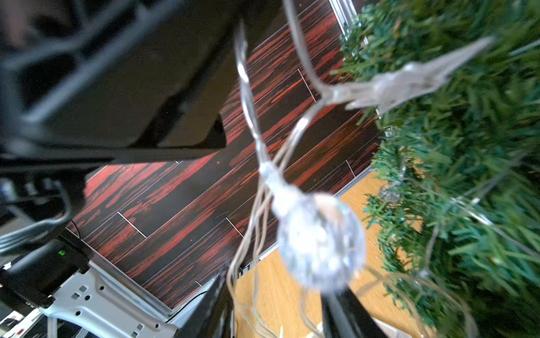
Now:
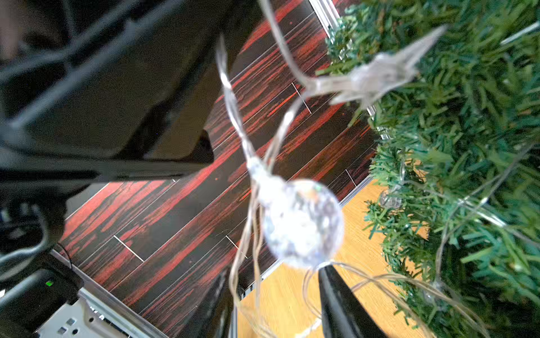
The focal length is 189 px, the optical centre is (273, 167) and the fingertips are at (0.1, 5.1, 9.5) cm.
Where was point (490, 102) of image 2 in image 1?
[492, 110]
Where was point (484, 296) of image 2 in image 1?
[466, 284]
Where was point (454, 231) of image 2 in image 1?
[445, 226]
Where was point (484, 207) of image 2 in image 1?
[474, 207]
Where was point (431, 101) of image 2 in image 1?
[437, 106]
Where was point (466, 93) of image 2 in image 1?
[470, 101]
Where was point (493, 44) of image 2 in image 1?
[501, 55]
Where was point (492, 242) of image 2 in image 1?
[478, 238]
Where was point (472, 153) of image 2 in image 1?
[469, 157]
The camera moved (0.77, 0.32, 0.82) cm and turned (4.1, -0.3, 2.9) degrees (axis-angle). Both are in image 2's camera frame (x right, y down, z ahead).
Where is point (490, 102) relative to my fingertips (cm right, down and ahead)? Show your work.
Same point in image 1: (492, 110)
Lens distortion: small
With the camera's turn undone = (492, 110) rotated by (-4.1, 0.3, -2.9) degrees = (487, 113)
Shift in y = 113 − 102 = 11 px
Pixels from centre = 113 − 167 = -54 px
Depth = (focal length × move down − pixels from centre × move ahead) / shift = (189 × 0.32 − (-54) × 0.82) / 11 = (60.48 − (-44.28)) / 11 = 104.76 / 11 = 9.5 cm
Right of the camera ≈ 10.9 cm
Down from the camera ≈ -3.1 cm
From the fingertips = (right, down, depth) − fingertips = (10.9, -3.1, 9.5) − (0.1, 5.1, 9.5) = (10.8, -8.2, 0.0) cm
Between the fingers? no
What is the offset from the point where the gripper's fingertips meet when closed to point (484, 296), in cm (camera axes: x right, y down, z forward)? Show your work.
Same point in image 1: (466, 284)
Lens distortion: small
With the camera's turn undone = (466, 284) rotated by (-4.1, 0.3, -2.9) degrees = (484, 294)
Shift in y = 294 − 296 = -2 px, too small to triangulate
Estimated depth ≈ 11.5 cm
Right of the camera ≈ 12.9 cm
Down from the camera ≈ 7.3 cm
From the fingertips = (right, down, depth) − fingertips = (12.9, 7.3, 11.5) − (0.1, 5.1, 9.5) = (12.8, 2.2, 2.0) cm
Between the fingers? no
